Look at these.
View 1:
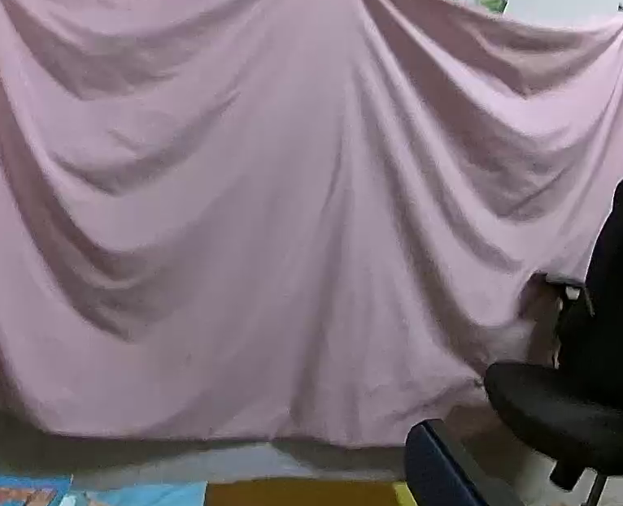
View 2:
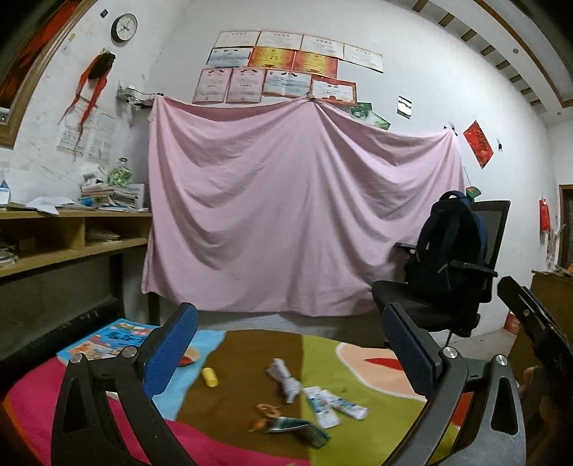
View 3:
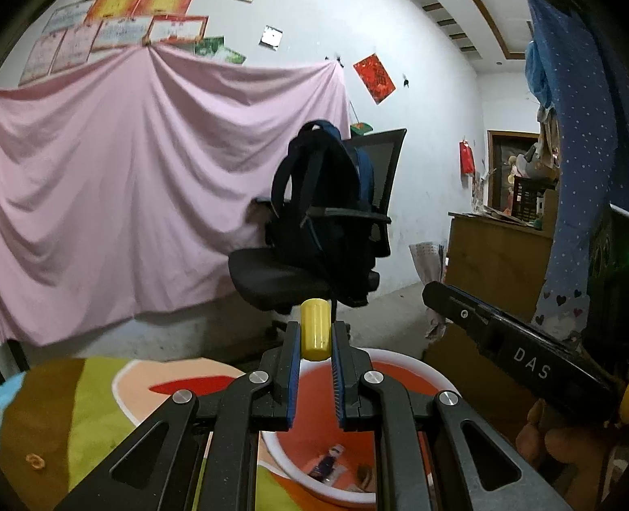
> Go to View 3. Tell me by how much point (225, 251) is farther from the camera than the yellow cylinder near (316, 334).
90 centimetres
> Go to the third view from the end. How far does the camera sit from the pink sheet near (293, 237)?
105 centimetres
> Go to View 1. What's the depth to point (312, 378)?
107 centimetres
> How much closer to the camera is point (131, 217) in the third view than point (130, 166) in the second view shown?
23 centimetres
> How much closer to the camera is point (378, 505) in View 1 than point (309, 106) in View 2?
68 centimetres
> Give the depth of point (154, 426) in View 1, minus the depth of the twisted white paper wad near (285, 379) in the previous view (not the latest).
73 centimetres
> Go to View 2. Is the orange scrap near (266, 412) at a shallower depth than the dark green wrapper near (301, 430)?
no
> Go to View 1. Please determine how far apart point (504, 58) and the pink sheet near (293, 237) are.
71 centimetres
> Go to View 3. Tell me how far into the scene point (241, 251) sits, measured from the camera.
97 centimetres
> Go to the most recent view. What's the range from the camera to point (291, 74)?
97 centimetres
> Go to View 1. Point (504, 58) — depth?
112 centimetres
